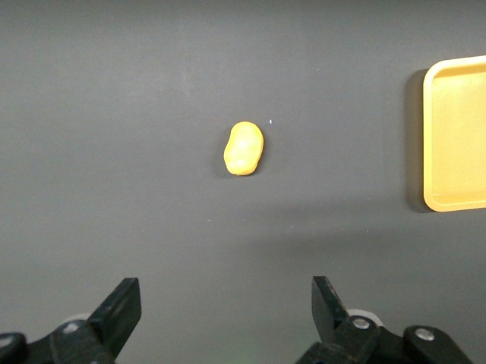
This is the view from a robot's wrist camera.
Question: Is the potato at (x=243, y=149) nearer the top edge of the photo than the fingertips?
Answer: yes

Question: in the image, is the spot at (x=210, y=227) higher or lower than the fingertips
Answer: higher

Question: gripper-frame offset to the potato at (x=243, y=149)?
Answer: 0.006 metres right, then 0.094 metres up, then 0.339 metres forward

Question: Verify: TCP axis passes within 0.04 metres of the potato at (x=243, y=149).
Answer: no

